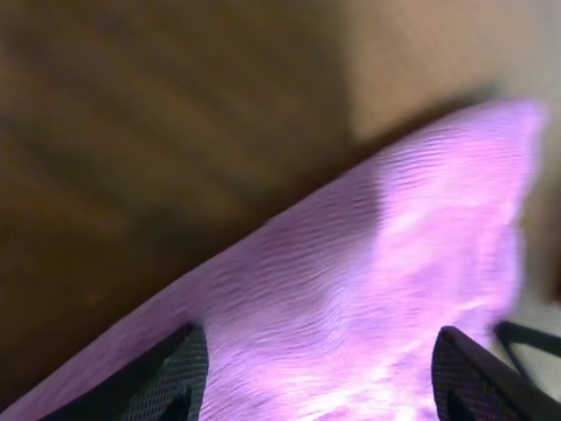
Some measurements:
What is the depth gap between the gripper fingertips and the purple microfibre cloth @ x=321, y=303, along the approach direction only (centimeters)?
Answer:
3.1
